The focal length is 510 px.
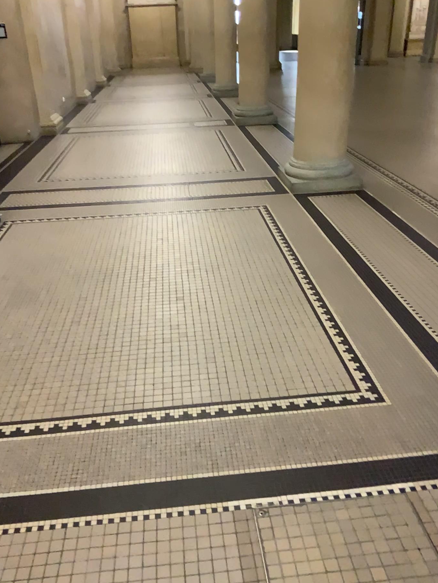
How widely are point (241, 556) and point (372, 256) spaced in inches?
98.9

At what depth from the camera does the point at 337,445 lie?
6.70ft

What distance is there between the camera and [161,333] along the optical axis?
2.84 metres

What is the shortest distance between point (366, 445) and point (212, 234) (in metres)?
2.45

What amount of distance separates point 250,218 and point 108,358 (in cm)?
225

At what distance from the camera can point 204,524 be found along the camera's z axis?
1733 millimetres

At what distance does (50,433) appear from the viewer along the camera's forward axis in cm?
216

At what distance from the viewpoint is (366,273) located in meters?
3.41

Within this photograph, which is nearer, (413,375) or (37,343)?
(413,375)

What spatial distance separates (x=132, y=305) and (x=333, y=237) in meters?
1.74

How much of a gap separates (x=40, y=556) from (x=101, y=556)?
195 mm

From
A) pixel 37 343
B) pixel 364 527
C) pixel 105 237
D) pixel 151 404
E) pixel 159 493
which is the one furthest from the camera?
pixel 105 237

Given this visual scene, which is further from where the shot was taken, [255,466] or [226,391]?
[226,391]

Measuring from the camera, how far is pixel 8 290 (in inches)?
134

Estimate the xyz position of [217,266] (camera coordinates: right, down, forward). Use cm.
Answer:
(-1, -18, 361)

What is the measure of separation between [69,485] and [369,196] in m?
3.99

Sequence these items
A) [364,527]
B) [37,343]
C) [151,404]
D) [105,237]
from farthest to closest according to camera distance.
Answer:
[105,237] → [37,343] → [151,404] → [364,527]

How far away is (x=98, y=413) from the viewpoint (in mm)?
2262

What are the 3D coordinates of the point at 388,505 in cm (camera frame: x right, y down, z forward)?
(59, 74, 178)

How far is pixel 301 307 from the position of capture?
305 centimetres

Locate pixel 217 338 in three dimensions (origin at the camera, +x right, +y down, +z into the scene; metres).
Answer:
(-0.01, 0.26, 2.78)

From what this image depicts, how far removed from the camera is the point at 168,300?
3192 mm
